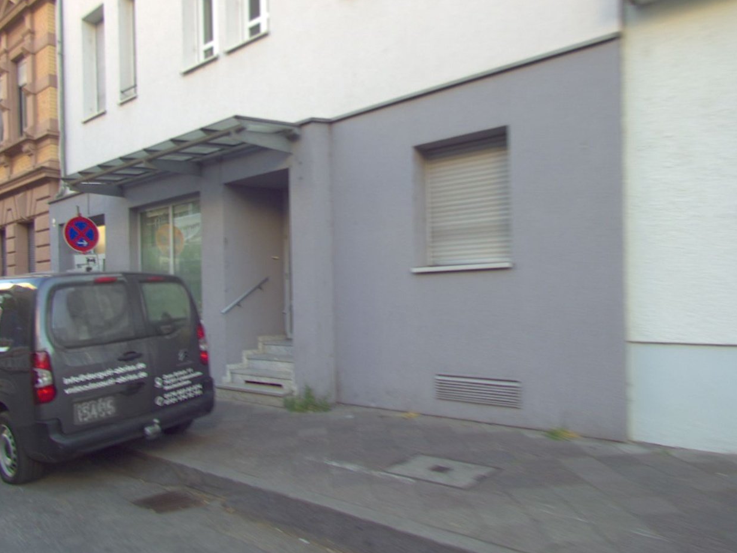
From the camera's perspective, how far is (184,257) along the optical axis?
9.50 m

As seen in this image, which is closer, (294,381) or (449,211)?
(449,211)

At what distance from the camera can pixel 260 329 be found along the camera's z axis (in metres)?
8.68

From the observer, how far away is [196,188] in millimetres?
8845

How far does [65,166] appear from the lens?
12.5 meters

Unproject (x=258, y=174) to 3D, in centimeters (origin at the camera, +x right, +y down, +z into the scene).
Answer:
(-147, -131, 796)

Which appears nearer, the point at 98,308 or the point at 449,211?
the point at 98,308

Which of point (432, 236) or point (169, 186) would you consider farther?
point (169, 186)

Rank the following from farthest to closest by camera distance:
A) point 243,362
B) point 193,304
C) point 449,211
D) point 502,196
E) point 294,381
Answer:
point 243,362
point 294,381
point 449,211
point 502,196
point 193,304

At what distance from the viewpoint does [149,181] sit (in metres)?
9.52

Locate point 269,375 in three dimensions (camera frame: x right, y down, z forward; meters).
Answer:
(-1.38, 1.34, 8.18)

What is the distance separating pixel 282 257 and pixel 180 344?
355 cm

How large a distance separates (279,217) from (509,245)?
155 inches

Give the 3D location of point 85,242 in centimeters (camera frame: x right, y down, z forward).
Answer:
(-474, -54, 992)

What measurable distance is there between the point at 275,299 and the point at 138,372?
3.76 meters

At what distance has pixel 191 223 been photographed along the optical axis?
9.44m

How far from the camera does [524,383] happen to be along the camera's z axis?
5.75m

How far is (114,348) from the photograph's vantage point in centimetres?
505

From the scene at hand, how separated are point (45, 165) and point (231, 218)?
6.73 meters

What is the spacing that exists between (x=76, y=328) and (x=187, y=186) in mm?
4496

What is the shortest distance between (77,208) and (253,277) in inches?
195

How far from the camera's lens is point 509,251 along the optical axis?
622cm

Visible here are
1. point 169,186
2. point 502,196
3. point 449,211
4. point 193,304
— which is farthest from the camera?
point 169,186
